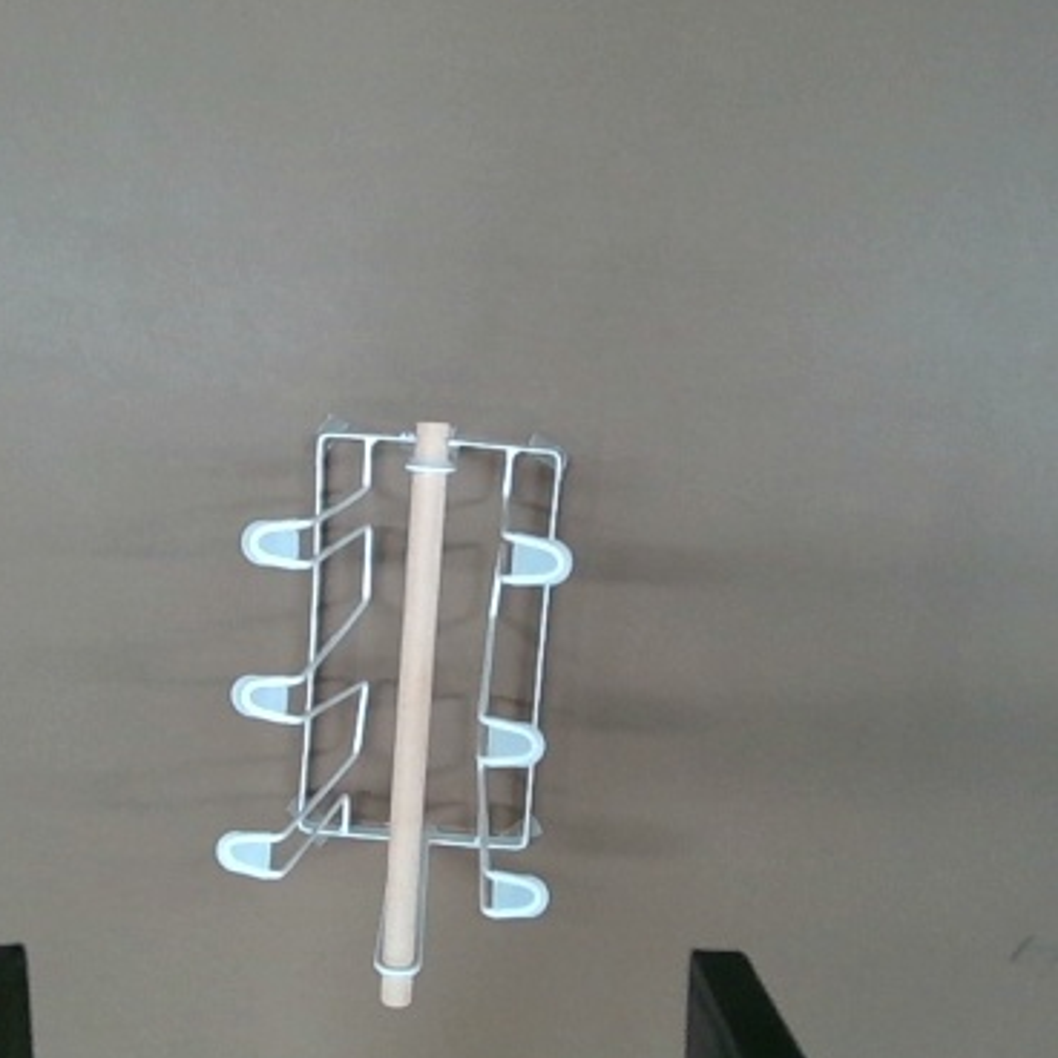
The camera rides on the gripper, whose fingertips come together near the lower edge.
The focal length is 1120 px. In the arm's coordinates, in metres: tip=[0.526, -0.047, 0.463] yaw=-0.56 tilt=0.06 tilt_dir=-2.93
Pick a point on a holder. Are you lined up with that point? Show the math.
Holder: pixel (406, 702)
Spot straight below the gripper: (436, 654)
Offset right in the picture ≈ -0.012 m
Offset up in the picture ≈ -0.020 m
Picture right, in the arm's axes = (cos(yaw), sin(yaw)) = (cos(-0.56), sin(-0.56)) = (0.847, -0.531)
Picture up, in the arm's axes = (-sin(yaw), cos(yaw)) = (0.531, 0.847)
Move = offset right × picture right + offset up × picture up = -0.012 × (0.847, -0.531) + (-0.020) × (0.531, 0.847) = (-0.021, -0.011) m
Goal = tip + move = (0.526, -0.047) + (-0.021, -0.011) = (0.505, -0.058) m
Length of the move = √((-0.021)² + (-0.011)²) = 0.024 m
Lined up (within 0.02 m)? 0.024 ≥ 0.02, so no
